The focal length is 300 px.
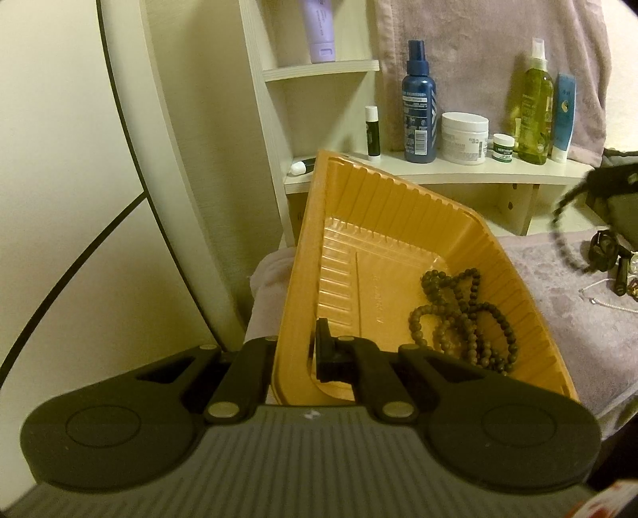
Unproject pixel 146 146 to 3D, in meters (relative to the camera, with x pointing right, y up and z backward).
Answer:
(-0.235, 0.150, -0.353)

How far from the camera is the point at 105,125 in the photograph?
0.947 feet

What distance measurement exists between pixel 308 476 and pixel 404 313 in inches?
8.38

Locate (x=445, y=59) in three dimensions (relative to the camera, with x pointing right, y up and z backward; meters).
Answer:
(0.168, 0.245, -0.290)

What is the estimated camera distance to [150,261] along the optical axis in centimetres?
39.9

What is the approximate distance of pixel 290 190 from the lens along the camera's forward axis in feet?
1.10

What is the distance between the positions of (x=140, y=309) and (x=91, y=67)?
1.119 ft

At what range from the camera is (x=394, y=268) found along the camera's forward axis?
28.0 centimetres

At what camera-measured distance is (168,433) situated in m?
0.05

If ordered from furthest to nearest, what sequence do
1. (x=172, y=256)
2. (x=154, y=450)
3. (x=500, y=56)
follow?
(x=172, y=256) > (x=500, y=56) > (x=154, y=450)

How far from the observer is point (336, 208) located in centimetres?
30.8

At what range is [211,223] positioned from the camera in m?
0.48

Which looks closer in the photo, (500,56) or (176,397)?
(176,397)

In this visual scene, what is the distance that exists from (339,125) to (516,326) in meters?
0.32

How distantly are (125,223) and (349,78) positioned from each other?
0.35 meters

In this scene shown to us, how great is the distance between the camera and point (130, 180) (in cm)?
35.3

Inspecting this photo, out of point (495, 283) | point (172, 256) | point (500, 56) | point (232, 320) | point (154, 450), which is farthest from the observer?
point (232, 320)

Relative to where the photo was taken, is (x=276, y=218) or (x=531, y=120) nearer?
(x=531, y=120)

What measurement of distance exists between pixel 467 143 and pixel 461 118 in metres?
0.03

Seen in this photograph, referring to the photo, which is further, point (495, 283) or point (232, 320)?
point (232, 320)

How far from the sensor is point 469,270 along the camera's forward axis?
278mm

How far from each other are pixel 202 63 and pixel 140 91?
0.303 feet

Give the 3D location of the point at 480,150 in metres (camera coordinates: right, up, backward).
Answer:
(0.206, 0.126, -0.306)
